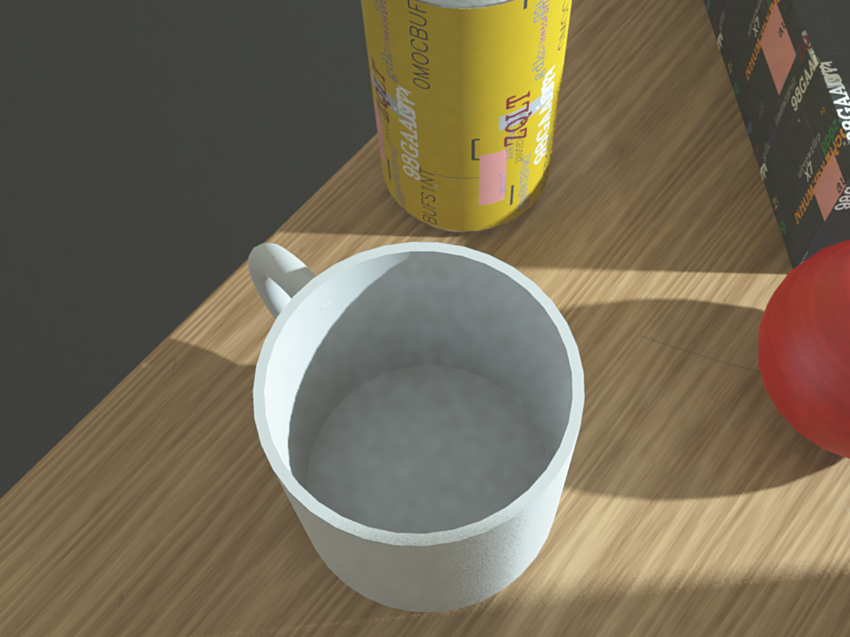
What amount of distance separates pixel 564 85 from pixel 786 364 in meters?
0.164

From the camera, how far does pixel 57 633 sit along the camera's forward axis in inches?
12.13

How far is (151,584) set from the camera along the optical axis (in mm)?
314

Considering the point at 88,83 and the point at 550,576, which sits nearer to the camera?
the point at 550,576

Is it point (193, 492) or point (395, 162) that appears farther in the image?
point (395, 162)

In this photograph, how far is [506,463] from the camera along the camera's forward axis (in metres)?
0.325

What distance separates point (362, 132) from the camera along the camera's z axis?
1.260 m

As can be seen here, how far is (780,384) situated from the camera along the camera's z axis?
30.1 cm

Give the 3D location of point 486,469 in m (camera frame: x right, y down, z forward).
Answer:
(0.021, 0.050, 0.324)

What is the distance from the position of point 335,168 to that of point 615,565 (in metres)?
0.978

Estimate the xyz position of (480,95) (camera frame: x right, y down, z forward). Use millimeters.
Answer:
(17, -69, 300)

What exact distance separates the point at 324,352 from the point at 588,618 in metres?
0.117

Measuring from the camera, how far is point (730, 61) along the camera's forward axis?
1.307ft

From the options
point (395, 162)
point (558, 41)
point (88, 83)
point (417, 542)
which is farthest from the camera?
point (88, 83)

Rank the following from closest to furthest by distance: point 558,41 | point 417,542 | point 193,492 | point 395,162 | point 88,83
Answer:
point 417,542 → point 558,41 → point 193,492 → point 395,162 → point 88,83

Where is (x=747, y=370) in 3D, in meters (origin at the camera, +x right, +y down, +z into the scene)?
(0.113, 0.018, 0.341)

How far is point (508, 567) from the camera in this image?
0.942 feet

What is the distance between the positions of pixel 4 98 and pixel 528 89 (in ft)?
3.903

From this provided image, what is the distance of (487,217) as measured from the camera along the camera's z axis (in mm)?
361

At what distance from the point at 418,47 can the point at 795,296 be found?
137mm

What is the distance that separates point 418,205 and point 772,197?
13.5cm

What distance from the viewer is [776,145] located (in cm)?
36.1

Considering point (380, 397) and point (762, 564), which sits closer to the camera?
point (762, 564)
